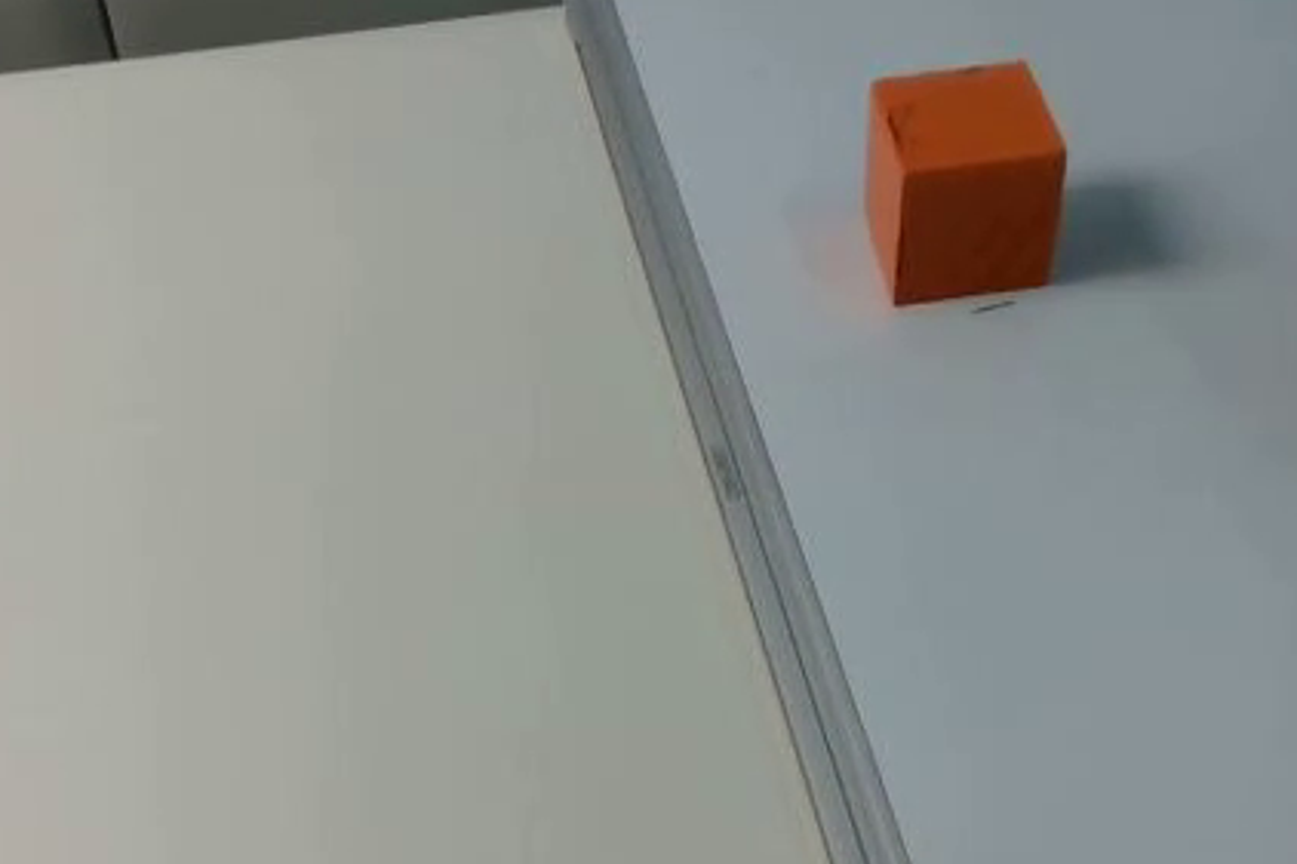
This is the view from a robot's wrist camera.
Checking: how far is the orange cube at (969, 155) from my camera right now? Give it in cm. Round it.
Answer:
56 centimetres
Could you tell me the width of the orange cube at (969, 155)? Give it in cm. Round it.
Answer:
6 centimetres
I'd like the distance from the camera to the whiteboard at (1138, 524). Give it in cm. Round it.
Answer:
53 centimetres
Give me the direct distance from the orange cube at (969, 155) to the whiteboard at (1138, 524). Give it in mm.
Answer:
123 millimetres
